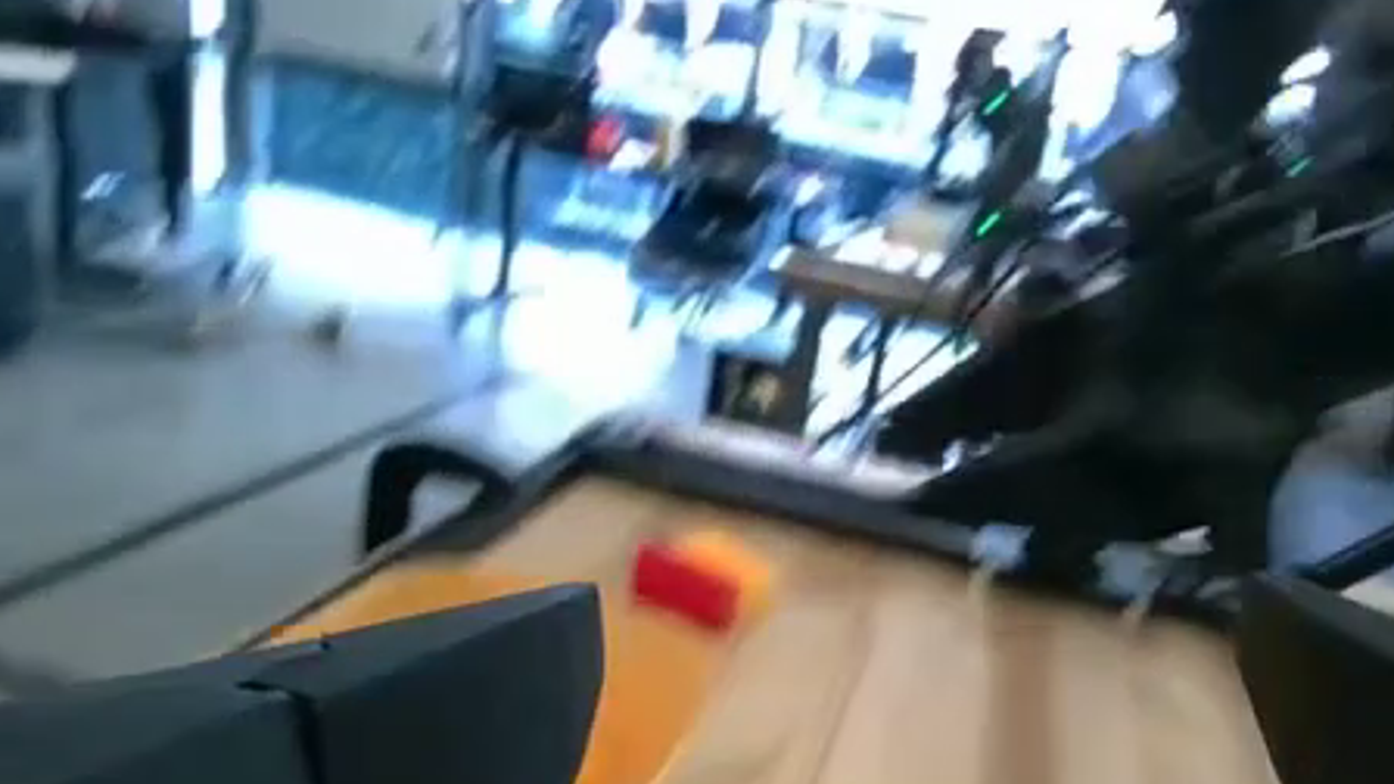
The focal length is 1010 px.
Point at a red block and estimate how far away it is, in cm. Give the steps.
Location: (676, 589)
Opposite edges: (634, 567), (735, 608)
Size in pixels = √((735 - 634)² + (608 - 567)²) = 109 px
True size ≈ 6.6 cm
Depth = focal length · true size / size in pixels = 1010 · 6.6 / 109 = 61.2 cm
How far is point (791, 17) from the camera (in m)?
4.174
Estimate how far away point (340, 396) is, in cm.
306.8
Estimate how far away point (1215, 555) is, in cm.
30.2
